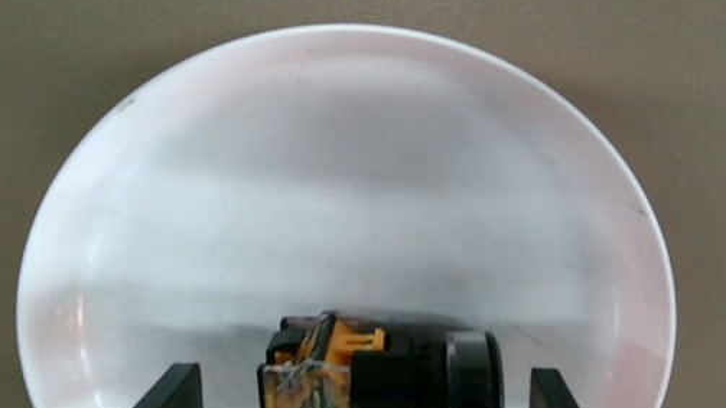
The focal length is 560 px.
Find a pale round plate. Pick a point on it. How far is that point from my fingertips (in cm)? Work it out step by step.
Where the fingertips would meet: pixel (370, 381), depth ≈ 16.4 cm
Pale round plate: pixel (303, 169), depth ≈ 16.3 cm
Forward = object depth − fingertip depth = 16.3 − 16.4 = -0.1 cm
Right of the fingertips ≈ -1.9 cm
Down from the fingertips ≈ -6.2 cm
Distance = √(forward² + right² + down²) = √((-0.1)² + (-1.9)² + (-6.2)²) = 6.5 cm
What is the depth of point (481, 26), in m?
0.157
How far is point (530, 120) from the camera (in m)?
0.154
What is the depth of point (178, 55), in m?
0.157
